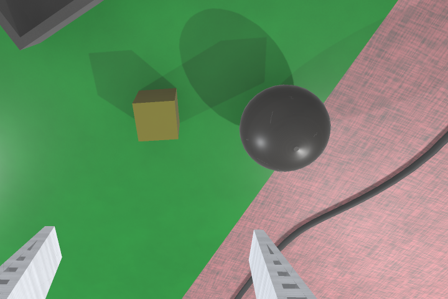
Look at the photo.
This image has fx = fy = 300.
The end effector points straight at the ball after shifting 7.9cm right and 0.6cm up.
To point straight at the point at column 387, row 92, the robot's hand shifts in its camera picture up.
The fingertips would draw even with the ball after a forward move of 9.8cm.
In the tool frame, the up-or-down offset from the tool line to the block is 0.3cm up.
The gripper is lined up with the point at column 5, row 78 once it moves 13.9cm left and 2.2cm up.
